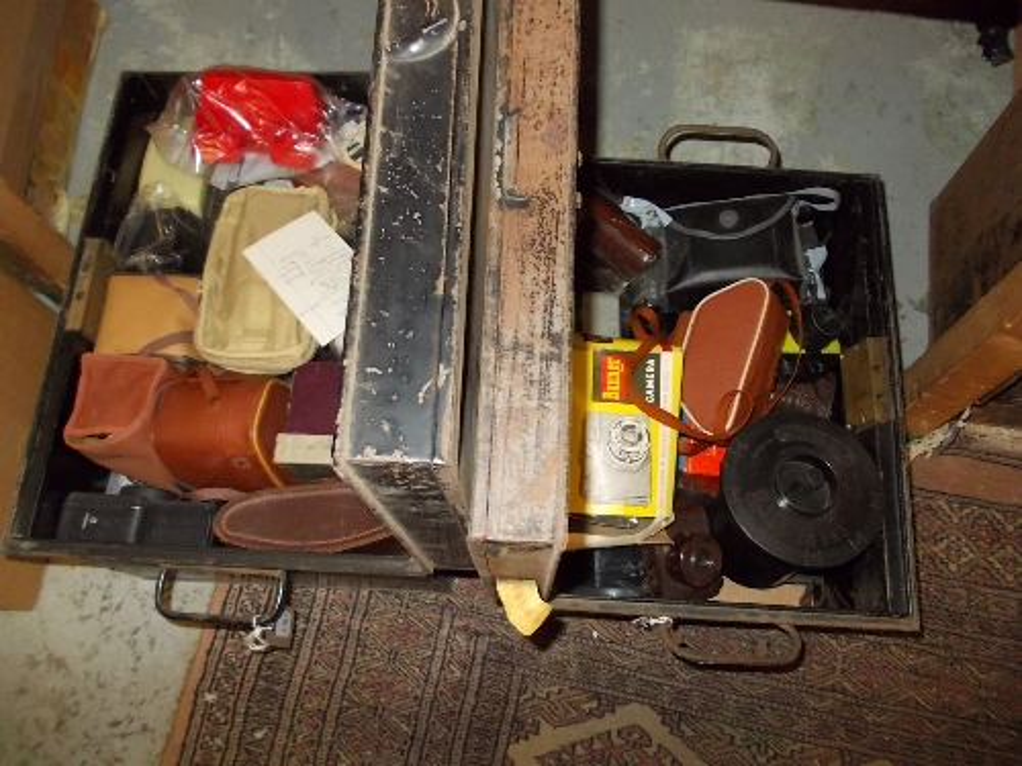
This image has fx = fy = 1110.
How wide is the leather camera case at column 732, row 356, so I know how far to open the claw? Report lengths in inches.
3.1 inches

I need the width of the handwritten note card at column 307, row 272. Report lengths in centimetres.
7.1 centimetres

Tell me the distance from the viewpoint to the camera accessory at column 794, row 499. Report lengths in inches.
34.5 inches

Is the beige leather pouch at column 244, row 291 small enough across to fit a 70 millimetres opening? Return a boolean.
false

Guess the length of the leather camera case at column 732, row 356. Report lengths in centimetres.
13.5 centimetres

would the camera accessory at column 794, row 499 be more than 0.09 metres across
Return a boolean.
true

